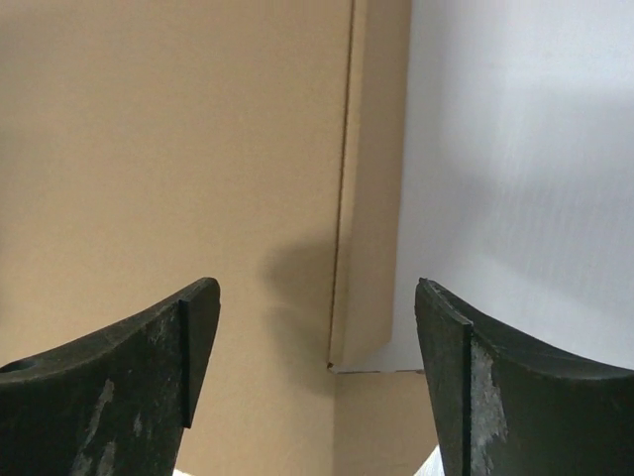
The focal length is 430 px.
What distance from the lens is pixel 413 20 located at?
0.671 ft

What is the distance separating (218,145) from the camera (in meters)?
0.18

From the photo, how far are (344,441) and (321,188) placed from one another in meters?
0.09

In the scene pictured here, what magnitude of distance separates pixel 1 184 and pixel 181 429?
212mm

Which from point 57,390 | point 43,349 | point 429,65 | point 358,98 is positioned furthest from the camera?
point 43,349

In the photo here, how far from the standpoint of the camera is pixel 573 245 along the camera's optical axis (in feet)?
0.56

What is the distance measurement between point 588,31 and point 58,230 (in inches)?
10.37

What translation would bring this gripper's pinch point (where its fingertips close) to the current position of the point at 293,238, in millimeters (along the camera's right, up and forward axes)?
(-8, 18, 13)

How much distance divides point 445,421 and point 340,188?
8.3 centimetres

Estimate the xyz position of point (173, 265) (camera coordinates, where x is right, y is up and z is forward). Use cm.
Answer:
(-6.1, -1.2, 18.7)

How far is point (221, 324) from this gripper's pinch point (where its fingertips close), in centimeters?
4.9

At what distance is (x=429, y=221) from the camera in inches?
7.79

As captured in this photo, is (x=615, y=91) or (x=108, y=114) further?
(x=108, y=114)

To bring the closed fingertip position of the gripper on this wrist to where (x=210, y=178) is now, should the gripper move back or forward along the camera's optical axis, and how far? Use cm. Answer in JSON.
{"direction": "forward", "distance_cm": 3.0}

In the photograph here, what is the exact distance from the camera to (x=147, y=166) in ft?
0.64

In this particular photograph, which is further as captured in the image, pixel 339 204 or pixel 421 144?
pixel 421 144

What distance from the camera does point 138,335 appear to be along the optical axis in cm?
9.5

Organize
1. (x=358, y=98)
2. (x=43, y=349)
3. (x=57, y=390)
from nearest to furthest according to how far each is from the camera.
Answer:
(x=57, y=390) < (x=358, y=98) < (x=43, y=349)

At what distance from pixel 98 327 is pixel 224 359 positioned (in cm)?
7.6

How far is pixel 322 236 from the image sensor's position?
0.16 metres

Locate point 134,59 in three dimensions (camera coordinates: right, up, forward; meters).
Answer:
(-0.085, 0.083, 0.202)

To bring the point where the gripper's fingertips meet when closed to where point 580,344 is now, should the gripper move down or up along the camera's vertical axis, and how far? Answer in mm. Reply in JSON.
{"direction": "down", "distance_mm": 25}

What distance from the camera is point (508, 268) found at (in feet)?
0.60

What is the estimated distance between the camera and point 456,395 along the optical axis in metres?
0.10

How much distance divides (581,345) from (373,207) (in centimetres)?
10.0

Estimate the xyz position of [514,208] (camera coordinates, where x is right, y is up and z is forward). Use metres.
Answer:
(0.085, 0.013, 0.182)

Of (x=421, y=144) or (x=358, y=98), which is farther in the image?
(x=421, y=144)
